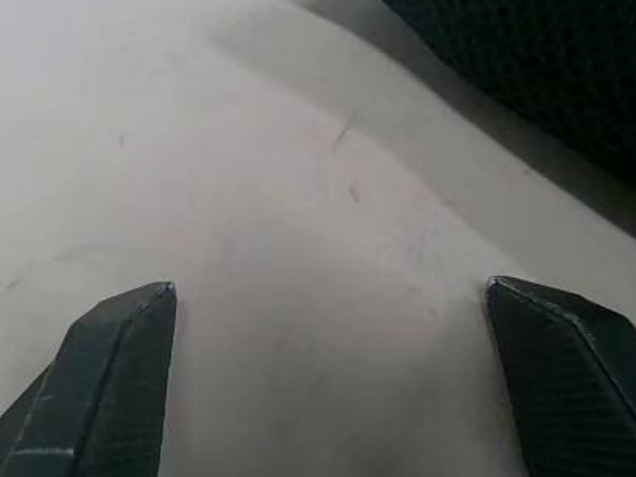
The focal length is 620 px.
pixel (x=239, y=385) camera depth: 9.8 centimeters.
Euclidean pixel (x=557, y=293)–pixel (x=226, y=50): 10.2 centimeters.
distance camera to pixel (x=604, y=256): 11.3 centimeters.
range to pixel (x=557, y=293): 8.9 centimeters.
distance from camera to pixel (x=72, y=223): 11.9 centimeters.
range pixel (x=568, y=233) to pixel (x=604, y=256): 0.7 centimeters.
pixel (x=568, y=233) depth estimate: 11.7 centimeters.
